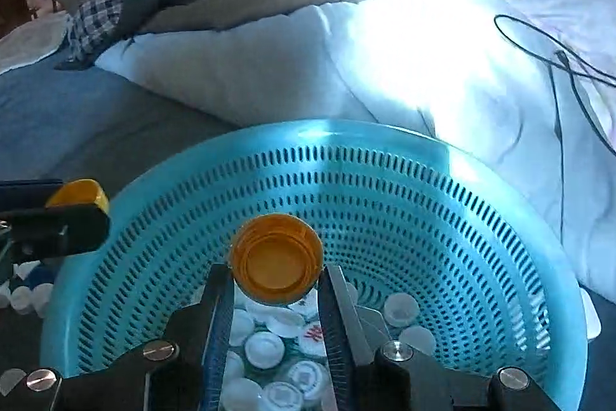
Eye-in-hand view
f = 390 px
**Which statement about distance from the camera is true: the white cap seen at column 265, row 351 is nearer or the yellow cap seen at column 275, row 251 is nearer?**
the yellow cap is nearer

**Would the yellow cap seen at column 275, row 251 need a longer hook than the white cap seen at column 265, row 351 to pull it in to the camera?**
no

